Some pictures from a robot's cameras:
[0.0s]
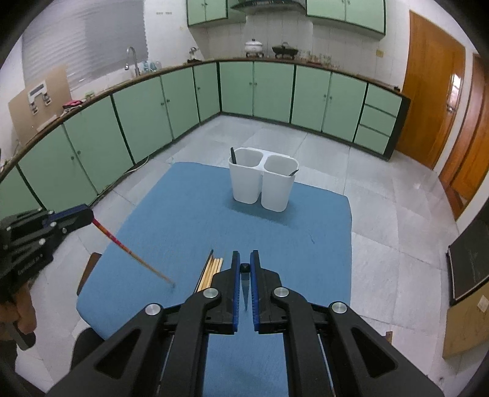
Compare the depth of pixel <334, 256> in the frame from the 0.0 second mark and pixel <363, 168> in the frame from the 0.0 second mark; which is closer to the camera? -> pixel <334, 256> in the frame from the 0.0 second mark
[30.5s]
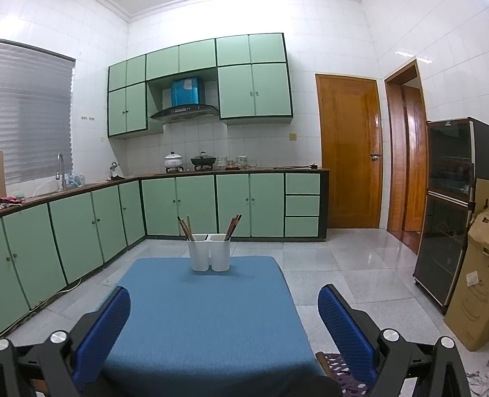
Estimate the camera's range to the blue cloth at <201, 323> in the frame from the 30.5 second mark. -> about 0.53 meters
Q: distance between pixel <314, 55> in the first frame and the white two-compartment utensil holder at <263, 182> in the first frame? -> about 1.96 meters
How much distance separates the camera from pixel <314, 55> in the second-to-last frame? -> about 1.39 meters
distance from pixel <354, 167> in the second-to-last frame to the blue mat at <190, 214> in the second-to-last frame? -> about 1.56 meters
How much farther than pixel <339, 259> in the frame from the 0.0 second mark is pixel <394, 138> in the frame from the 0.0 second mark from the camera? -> about 1.00 meters
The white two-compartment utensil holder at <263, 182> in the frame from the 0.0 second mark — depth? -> about 0.41 meters
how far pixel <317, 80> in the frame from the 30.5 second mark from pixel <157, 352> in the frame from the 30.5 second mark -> about 3.17 meters
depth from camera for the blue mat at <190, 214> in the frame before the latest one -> about 0.46 meters
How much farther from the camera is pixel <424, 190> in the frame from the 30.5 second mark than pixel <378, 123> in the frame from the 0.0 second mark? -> 1.14 meters
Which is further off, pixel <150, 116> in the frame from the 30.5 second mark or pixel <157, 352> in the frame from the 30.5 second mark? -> pixel <150, 116> in the frame from the 30.5 second mark
